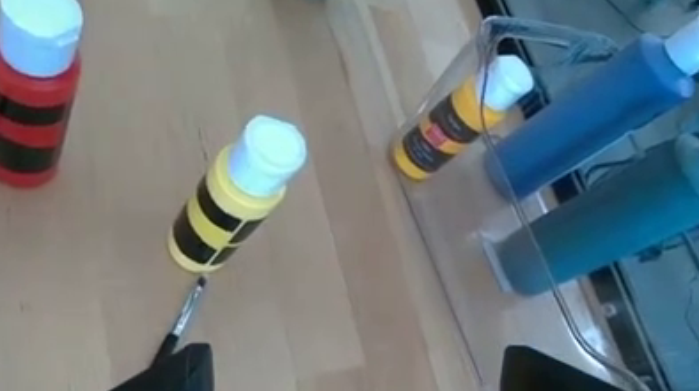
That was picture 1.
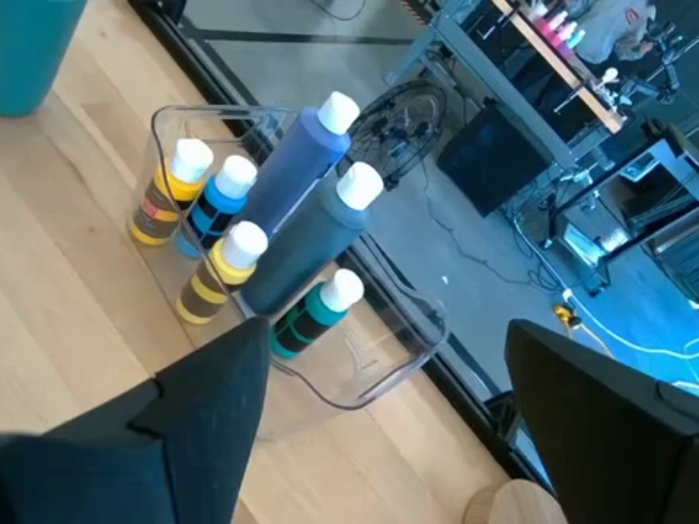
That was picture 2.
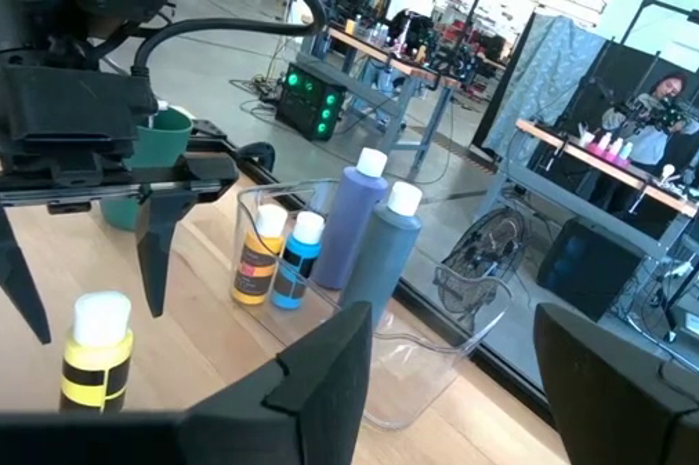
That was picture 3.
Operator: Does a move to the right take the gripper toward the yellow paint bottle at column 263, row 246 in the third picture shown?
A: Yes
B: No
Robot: B
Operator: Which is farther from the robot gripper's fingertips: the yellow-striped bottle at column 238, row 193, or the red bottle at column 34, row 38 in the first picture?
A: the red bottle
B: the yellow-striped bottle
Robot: A
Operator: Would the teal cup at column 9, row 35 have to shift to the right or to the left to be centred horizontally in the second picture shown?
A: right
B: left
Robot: A
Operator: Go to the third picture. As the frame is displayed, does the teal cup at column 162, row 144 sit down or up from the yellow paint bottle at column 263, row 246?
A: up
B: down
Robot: A
